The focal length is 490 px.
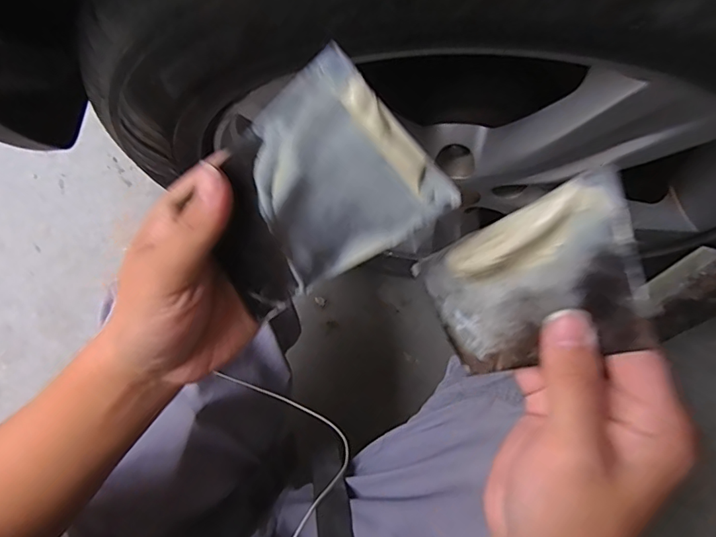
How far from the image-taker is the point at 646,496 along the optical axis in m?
0.209

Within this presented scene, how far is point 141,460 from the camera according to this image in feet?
1.307

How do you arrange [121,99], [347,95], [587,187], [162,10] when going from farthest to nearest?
[121,99], [162,10], [587,187], [347,95]

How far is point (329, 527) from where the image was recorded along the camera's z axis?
1.408 ft

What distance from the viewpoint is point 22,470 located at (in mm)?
289

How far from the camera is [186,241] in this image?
0.214 metres

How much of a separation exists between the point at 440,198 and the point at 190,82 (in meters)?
0.200

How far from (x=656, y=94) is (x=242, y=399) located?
1.290 feet

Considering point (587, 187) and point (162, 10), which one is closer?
point (587, 187)

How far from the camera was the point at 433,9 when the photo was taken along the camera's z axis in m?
0.220

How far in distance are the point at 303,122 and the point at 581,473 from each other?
18.2cm

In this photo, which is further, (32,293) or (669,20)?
(32,293)

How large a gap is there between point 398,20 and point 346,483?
407 mm

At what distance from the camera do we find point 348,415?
76.7 centimetres

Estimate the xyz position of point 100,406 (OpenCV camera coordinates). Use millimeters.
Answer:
(-145, 77, 262)

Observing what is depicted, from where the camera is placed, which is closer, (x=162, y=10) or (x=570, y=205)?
(x=570, y=205)

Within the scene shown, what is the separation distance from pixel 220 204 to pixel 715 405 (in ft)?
2.914

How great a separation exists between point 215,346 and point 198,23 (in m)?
0.174

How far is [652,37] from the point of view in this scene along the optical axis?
22.8cm

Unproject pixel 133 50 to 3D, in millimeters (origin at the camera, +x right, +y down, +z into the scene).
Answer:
(-137, -132, 285)

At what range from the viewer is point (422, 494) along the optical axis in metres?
0.453

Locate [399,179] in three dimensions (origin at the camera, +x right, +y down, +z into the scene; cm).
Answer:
(1.6, -3.5, 19.6)

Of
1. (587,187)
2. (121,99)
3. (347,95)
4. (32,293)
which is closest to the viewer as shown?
(347,95)
